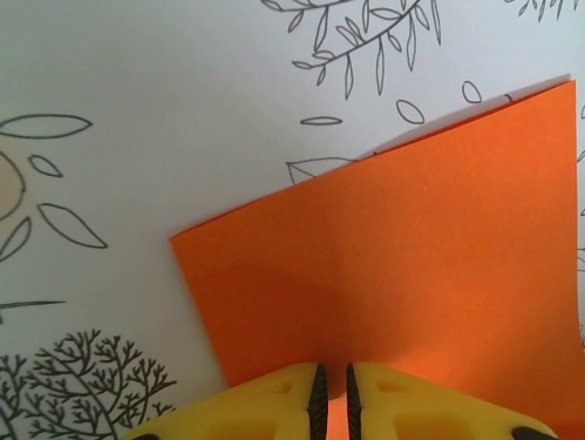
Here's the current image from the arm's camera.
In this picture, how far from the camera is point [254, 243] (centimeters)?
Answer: Approximately 8.0 centimeters
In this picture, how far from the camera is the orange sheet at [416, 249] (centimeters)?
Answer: Approximately 9.4 centimeters
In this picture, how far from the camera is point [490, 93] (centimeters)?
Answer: Approximately 9.3 centimeters
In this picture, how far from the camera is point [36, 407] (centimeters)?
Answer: Approximately 7.4 centimeters
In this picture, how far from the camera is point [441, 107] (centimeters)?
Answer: Approximately 8.9 centimeters
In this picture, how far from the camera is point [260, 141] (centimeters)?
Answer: Approximately 7.7 centimeters
